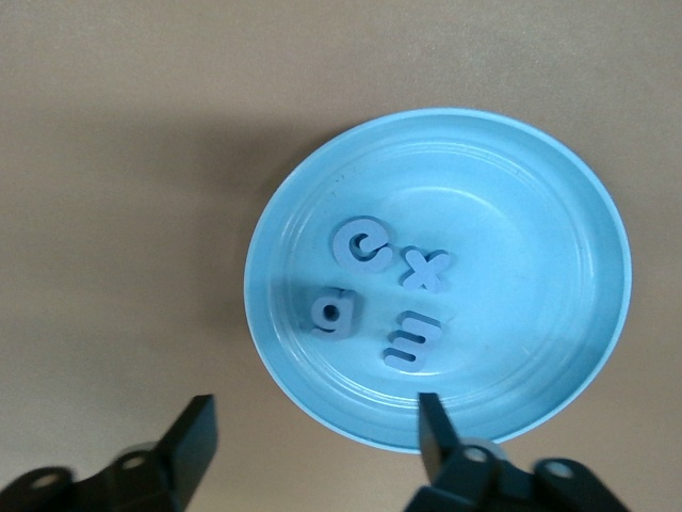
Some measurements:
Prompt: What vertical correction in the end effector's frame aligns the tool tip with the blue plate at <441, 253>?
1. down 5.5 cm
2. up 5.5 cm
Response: 2

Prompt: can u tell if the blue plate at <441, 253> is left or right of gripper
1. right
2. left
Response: 1

